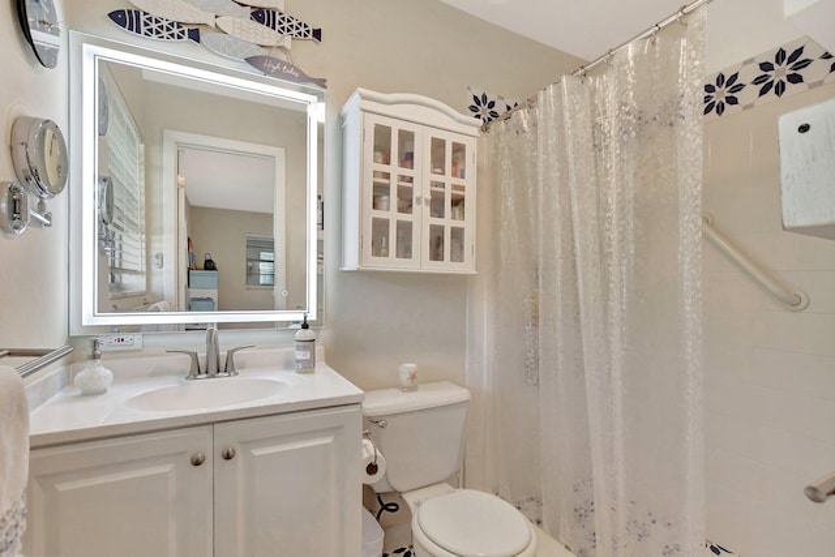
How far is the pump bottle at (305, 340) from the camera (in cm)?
136.7
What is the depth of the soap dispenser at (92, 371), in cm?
108.9
